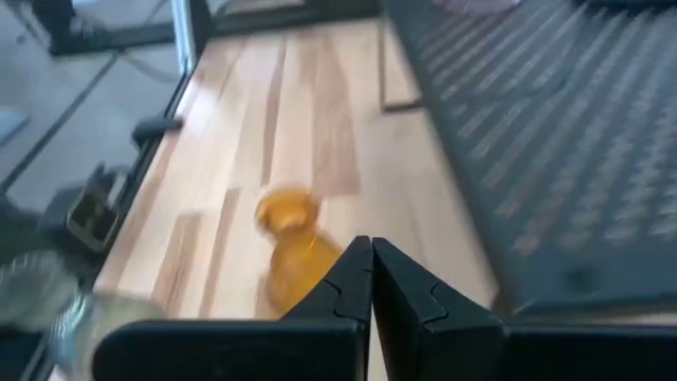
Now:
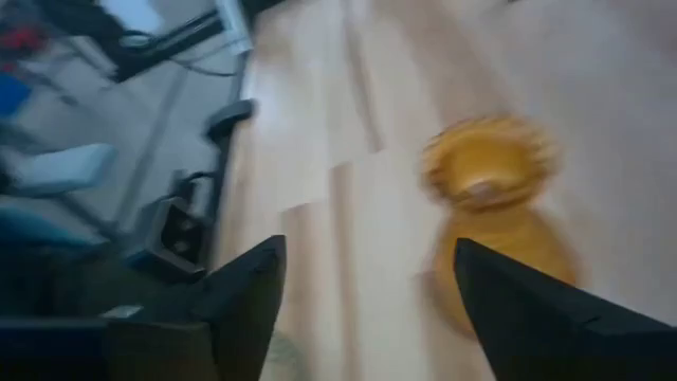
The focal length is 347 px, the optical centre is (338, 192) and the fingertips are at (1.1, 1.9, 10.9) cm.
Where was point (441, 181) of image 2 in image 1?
[268, 221]
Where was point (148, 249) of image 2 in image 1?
[65, 223]
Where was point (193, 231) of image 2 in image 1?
[102, 215]
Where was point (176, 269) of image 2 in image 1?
[84, 245]
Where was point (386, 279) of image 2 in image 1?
[241, 273]
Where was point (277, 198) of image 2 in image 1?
[180, 202]
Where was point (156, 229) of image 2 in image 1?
[72, 208]
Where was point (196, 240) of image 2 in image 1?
[103, 223]
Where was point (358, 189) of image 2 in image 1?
[242, 210]
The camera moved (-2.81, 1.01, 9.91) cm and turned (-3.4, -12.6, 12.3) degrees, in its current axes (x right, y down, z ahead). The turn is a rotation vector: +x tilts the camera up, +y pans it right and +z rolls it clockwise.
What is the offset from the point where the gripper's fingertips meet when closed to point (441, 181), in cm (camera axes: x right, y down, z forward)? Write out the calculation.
In image 1: (268, 221)
Lens distortion: small
Without the rotation = (268, 221) rotated by (3.4, 12.6, -12.3) degrees = (350, 206)
Shift in x = 350 - 441 = -91 px
Pixels from centre = 350 - 338 = 12 px
Depth = (focal length * move right - pixels from centre * move ahead) / shift = (347 * (-2.81) - 12 * 9.91) / (-91) = (-975.07 - 118.92) / (-91) = -1093.99 / (-91) = 12.0 cm
Right of the camera = (x - centre x) * depth / focal length = (441 - 338) * 12.0 / 347 = 3.6 cm
Down from the camera = (y - centre y) * depth / focal length = (181 - 192) * 12.0 / 347 = -0.4 cm
Offset = (right, down, depth) - fingertips = (3.6, -0.4, 12.0) - (1.1, 1.9, 10.9) = (2.5, -2.3, 1.1) cm
Would closing now pinch that exact spot? no
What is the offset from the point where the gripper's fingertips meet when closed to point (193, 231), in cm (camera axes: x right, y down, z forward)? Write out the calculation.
In image 1: (102, 215)
Lens distortion: small, but the shift is too small to rely on once the turn is undone
Depth by eye: about 24.2 cm
Right of the camera = (x - centre x) * depth / focal length = (193 - 338) * 24.2 / 347 = -10.1 cm
Down from the camera = (y - centre y) * depth / focal length = (231 - 192) * 24.2 / 347 = 2.7 cm
Offset = (right, down, depth) - fingertips = (-10.1, 2.7, 24.2) - (1.1, 1.9, 10.9) = (-11.2, 0.8, 13.3) cm
Would closing now pinch that exact spot? no
